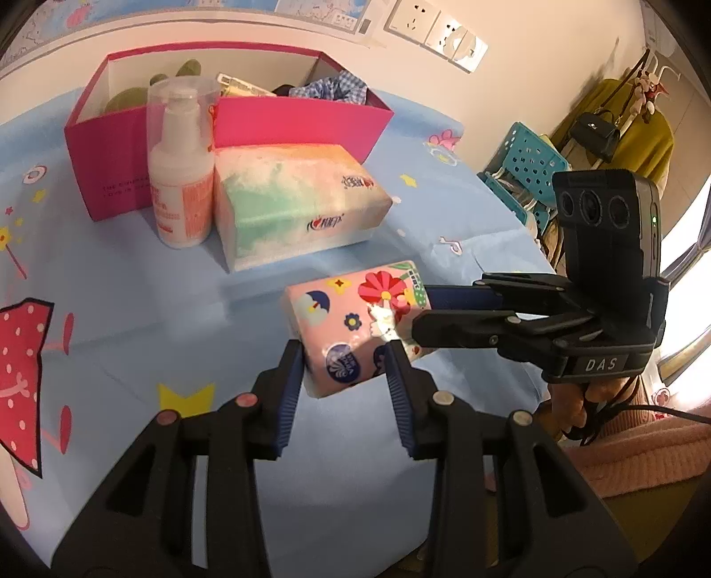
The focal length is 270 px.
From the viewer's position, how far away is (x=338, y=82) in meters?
0.244

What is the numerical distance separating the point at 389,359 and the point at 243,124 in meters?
0.183

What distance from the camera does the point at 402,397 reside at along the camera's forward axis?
8.6 centimetres

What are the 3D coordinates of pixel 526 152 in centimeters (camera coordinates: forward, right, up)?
(64.6, 56.8, 39.8)

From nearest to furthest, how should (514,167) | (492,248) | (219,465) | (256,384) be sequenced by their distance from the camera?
(219,465) → (256,384) → (492,248) → (514,167)

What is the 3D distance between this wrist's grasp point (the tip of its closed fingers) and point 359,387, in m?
0.052

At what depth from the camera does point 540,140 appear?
23.09 inches

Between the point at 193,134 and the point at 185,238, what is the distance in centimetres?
7.9

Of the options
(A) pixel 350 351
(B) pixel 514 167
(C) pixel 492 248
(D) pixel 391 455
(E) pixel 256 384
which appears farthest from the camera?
(B) pixel 514 167

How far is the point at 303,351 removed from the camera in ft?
0.375

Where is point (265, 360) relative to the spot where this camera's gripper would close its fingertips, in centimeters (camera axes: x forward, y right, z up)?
(2.5, -4.7, -1.4)

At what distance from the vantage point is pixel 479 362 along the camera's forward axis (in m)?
0.215

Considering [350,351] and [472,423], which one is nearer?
[472,423]

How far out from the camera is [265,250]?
17.3cm

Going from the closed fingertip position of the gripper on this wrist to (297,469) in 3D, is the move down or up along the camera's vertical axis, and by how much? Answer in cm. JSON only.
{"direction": "down", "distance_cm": 7.1}

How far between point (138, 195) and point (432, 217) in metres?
0.311

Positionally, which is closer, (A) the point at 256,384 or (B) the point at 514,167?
(A) the point at 256,384

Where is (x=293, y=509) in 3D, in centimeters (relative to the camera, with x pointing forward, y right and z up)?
(10.9, -2.8, -12.6)

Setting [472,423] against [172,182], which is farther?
[172,182]

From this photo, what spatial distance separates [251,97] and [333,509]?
0.876ft

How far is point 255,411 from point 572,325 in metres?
0.140

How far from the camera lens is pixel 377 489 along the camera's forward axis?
0.130 m

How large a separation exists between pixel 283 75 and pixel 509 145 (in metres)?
0.752

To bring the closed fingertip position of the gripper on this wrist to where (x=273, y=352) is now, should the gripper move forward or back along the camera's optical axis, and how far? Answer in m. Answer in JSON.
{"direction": "forward", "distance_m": 0.030}

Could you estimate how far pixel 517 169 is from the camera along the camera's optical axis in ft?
2.278

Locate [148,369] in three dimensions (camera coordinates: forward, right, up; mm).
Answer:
(123, -114, -52)

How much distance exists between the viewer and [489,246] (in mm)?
331
